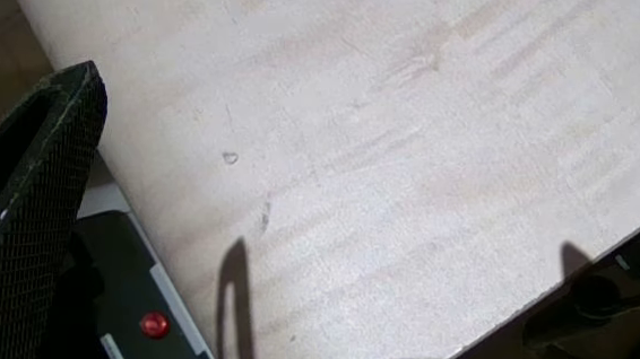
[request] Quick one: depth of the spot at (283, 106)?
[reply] 25.1 cm
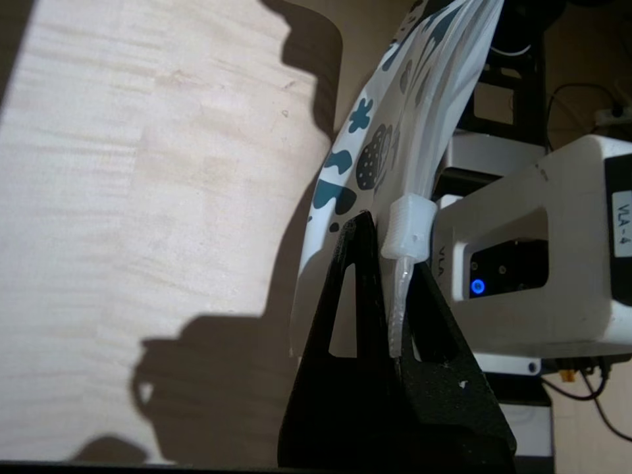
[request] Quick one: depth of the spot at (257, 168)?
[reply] 29.4 cm
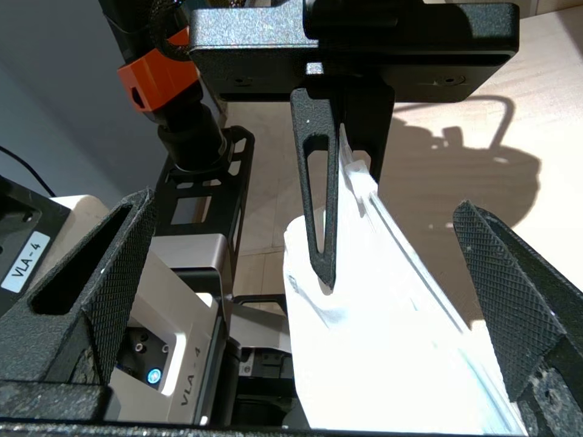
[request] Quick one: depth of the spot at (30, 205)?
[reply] 24.7 cm
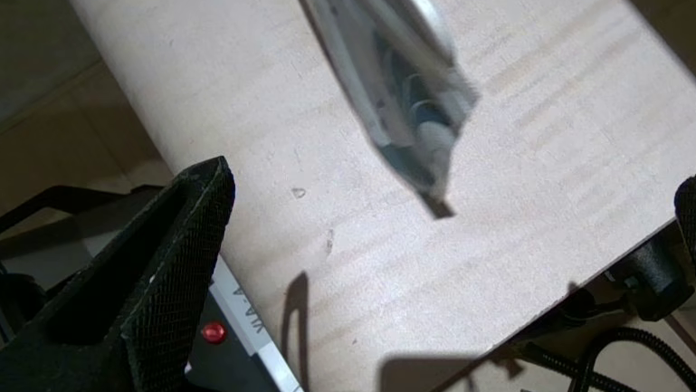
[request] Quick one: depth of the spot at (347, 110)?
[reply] 24.6 cm
